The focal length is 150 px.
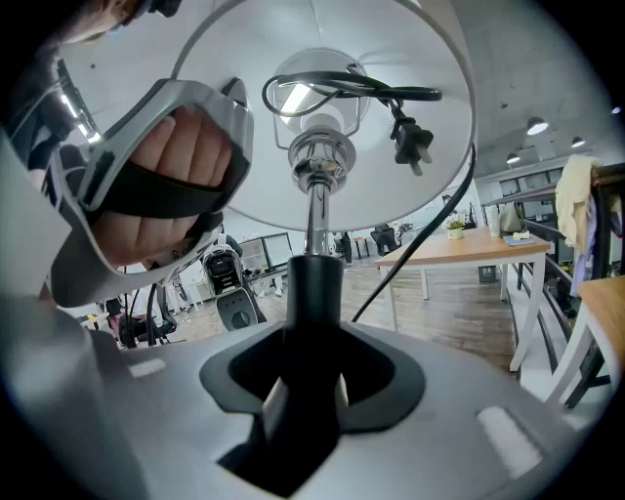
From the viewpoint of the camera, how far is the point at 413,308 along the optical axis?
147.7cm

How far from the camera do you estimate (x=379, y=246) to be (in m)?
3.083

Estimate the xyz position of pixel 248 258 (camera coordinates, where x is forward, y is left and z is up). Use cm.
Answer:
(189.5, 87.4, -11.7)

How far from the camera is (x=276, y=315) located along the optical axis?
2.228 meters

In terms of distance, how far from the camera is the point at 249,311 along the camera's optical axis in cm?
117.9

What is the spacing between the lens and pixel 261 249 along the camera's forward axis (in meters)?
1.855

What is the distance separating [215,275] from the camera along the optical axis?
1.159m

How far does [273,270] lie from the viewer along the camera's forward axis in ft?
6.194

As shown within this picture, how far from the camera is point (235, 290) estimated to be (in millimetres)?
1162

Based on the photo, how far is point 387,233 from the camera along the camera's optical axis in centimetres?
291.8
